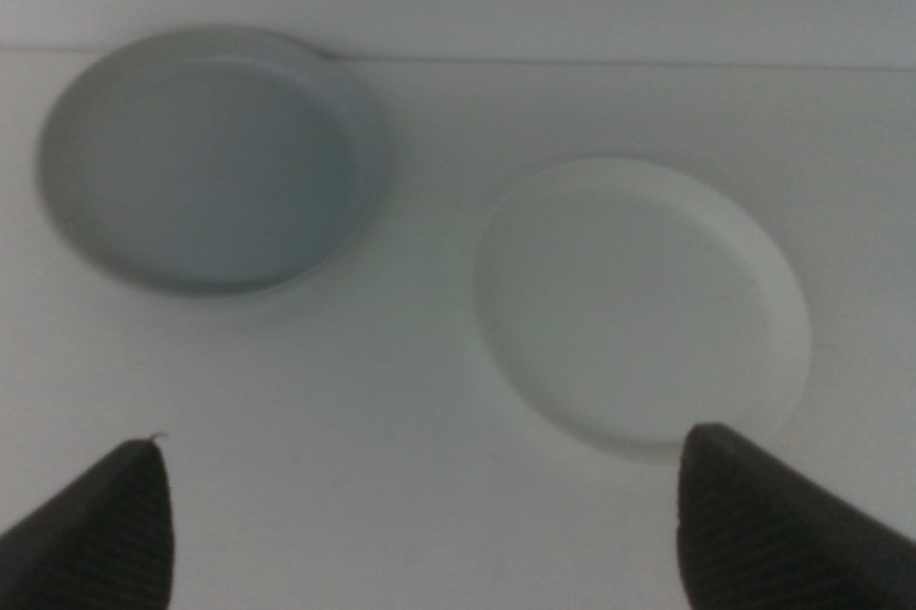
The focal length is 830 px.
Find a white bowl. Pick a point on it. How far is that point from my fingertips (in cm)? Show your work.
Where the fingertips would meet: at (433, 483), depth ≈ 11.9 cm
White bowl: at (642, 301), depth ≈ 46.7 cm
Ahead = object depth - fingertip depth = 46.7 - 11.9 = 34.8 cm
Right of the fingertips ≈ 12.8 cm
Down from the fingertips ≈ -1.8 cm
Distance = √(ahead² + right² + down²) = √(34.8² + 12.8² + (-1.8)²) = 37.1 cm
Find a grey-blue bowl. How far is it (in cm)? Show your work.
Pixel: (201, 157)
Edge pixels: (39, 161), (391, 161)
Size in the image = 391 - 39 = 352 px
Physical size ≈ 19.9 cm
Depth = focal length × physical size / size in the image = 830 × 19.9 / 352 = 46.9 cm
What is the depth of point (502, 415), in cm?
42.4
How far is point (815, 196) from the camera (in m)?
0.518
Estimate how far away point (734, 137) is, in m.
0.535
